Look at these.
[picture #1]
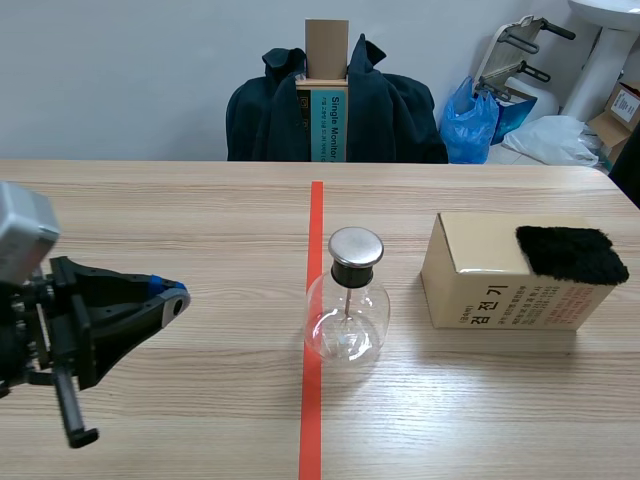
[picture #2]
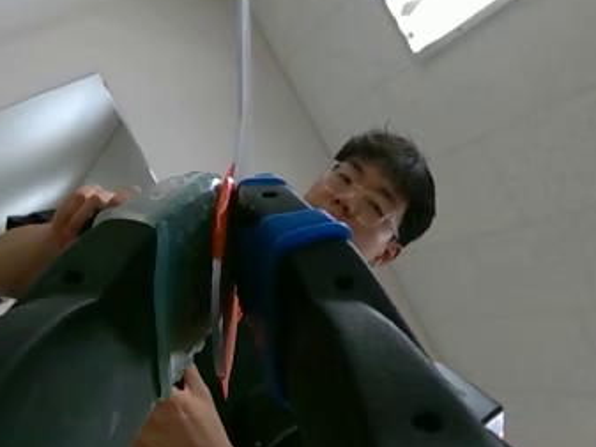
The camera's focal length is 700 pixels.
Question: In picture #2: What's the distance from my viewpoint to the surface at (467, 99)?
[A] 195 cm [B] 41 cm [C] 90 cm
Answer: A

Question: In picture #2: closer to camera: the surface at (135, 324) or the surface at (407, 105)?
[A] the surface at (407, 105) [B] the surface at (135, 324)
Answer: B

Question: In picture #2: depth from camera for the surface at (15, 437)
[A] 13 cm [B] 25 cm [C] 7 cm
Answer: C

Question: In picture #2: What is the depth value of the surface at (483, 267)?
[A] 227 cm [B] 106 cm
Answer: A

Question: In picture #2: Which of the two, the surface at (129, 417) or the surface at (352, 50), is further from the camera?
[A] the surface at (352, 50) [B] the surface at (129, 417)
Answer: A

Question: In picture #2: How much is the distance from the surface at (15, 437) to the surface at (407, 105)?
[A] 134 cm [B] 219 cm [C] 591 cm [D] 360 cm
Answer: B

